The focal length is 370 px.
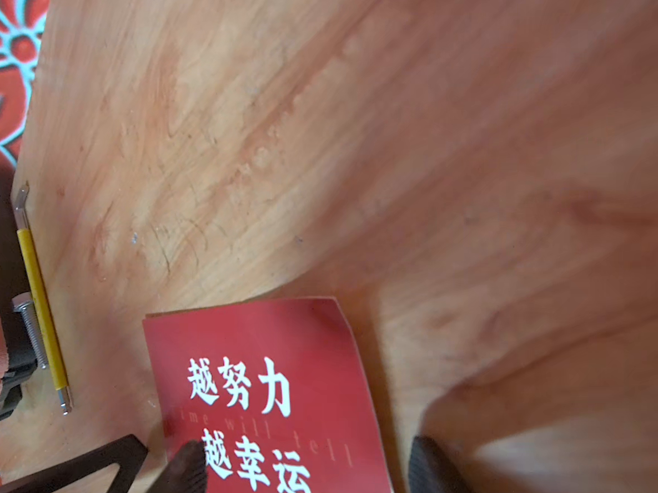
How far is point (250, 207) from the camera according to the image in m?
0.133

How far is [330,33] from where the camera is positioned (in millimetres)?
104

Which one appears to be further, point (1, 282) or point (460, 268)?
point (1, 282)

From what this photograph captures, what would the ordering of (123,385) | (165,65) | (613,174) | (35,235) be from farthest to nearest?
(35,235)
(123,385)
(165,65)
(613,174)

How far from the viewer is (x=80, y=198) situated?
246 mm

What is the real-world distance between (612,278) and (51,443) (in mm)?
499

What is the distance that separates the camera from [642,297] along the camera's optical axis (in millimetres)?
68

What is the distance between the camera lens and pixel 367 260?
10.3 cm

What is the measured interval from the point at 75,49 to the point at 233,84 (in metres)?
0.167

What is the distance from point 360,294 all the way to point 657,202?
0.212ft

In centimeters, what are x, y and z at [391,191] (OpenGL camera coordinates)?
(1.6, 1.3, -9.7)

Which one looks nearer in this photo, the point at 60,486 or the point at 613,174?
the point at 613,174

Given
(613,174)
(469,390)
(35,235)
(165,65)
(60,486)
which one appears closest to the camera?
(613,174)

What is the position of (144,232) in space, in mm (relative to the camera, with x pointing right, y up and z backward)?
(-97, 7, -190)

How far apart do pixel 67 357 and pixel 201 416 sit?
0.704 feet

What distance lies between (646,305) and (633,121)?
30 millimetres

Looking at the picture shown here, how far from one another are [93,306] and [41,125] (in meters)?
0.145

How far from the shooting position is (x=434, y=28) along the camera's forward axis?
8.6 centimetres

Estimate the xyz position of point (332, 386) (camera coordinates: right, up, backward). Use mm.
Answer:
(1, -40, -114)

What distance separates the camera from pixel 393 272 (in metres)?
0.098

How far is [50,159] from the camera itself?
11.00 inches

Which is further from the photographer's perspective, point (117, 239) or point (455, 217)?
point (117, 239)

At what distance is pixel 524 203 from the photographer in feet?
0.255
